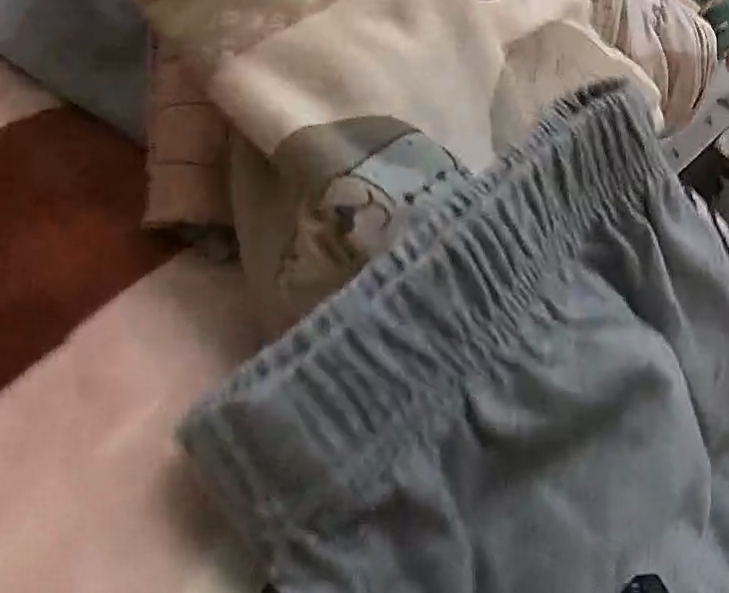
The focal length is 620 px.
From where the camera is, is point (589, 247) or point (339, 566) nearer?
point (339, 566)

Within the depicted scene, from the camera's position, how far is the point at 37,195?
0.491ft

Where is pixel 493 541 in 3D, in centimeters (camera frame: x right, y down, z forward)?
(2.3, 4.4, 10.3)

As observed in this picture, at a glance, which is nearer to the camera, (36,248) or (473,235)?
(473,235)

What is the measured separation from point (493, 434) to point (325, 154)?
6.5 centimetres

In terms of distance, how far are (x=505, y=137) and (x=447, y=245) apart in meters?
0.075

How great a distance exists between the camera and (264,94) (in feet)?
0.411

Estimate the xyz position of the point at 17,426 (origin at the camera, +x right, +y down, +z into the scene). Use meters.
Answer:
(-0.070, 0.021, 0.106)

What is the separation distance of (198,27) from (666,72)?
36.31 inches

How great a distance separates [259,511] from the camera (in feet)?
0.307

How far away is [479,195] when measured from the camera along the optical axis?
4.45 inches

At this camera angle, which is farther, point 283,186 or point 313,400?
point 283,186

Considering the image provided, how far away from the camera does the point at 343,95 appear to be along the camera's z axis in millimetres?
130

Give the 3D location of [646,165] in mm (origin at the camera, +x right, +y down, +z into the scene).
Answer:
(69, -36, 140)

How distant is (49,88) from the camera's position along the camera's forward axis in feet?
0.595

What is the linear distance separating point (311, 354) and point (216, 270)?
0.081 meters

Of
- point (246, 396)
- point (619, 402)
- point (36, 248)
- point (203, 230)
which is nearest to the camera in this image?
point (246, 396)

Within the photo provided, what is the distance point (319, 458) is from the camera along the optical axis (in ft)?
0.310

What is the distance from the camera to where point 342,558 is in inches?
3.82

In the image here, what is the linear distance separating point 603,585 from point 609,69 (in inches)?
7.62

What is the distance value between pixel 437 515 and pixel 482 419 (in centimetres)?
1.9

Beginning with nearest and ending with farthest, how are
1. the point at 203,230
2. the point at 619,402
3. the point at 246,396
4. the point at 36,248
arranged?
the point at 246,396 → the point at 619,402 → the point at 36,248 → the point at 203,230

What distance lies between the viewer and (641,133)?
13.7 centimetres
